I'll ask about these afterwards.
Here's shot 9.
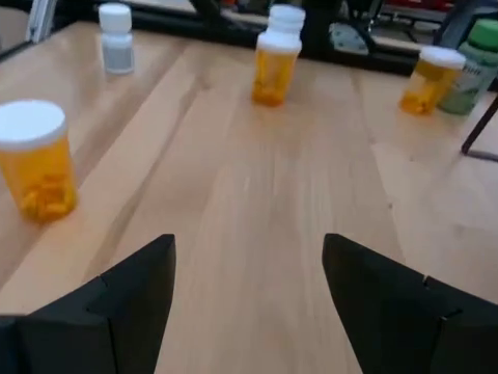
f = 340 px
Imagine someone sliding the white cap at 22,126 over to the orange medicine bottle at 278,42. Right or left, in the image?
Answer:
right
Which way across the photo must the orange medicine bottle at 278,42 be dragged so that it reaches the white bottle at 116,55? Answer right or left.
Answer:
left
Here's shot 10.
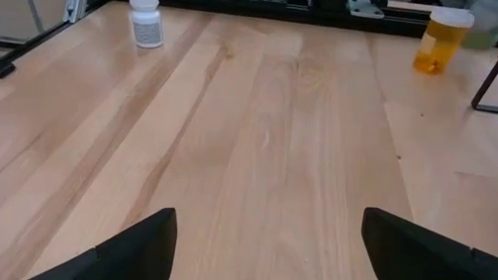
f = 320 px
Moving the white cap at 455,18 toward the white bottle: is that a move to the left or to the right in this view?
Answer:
left
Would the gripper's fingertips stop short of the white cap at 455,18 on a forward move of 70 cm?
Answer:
No.
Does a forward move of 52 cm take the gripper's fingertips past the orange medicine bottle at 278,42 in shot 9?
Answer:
Yes.
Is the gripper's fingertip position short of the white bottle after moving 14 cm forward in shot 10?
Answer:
Yes.
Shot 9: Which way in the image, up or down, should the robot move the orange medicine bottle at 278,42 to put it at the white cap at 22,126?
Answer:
down
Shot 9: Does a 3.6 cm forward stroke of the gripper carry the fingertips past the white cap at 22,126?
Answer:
No.
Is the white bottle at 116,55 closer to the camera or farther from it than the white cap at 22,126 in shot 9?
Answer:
farther
